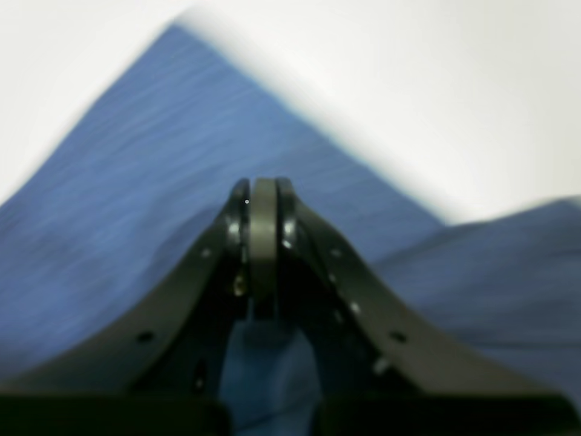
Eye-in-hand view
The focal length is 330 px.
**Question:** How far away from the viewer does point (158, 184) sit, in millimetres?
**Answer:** 132 mm

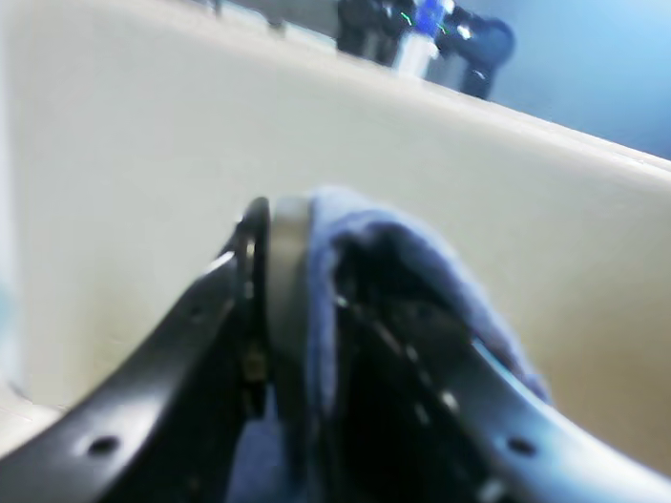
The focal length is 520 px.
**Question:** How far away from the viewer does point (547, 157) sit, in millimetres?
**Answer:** 345 mm

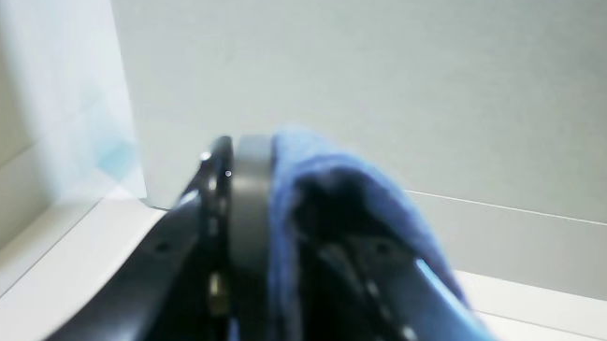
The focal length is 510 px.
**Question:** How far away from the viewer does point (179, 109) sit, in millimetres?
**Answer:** 538 mm

